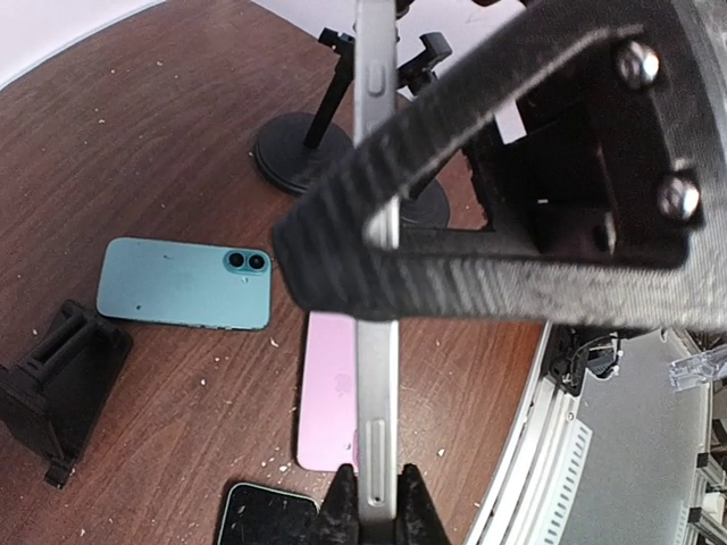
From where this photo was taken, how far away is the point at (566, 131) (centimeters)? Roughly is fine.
10cm
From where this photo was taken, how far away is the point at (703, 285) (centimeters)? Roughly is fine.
5cm
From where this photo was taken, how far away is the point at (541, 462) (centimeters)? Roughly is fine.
36cm
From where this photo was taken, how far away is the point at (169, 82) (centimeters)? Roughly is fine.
36cm
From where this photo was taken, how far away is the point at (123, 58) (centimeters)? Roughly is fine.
34cm
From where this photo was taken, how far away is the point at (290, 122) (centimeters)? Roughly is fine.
38cm
